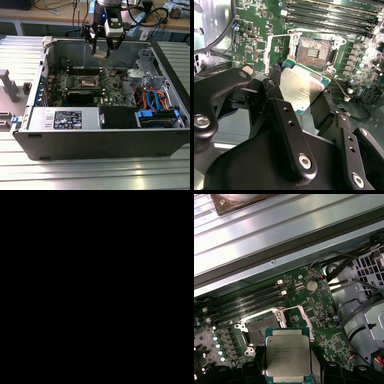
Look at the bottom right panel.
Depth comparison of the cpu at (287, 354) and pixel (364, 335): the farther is pixel (364, 335).
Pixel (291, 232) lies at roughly 31 centimeters from the camera.
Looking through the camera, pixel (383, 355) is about 26 centimeters away.
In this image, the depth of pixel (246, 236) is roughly 31 centimeters.
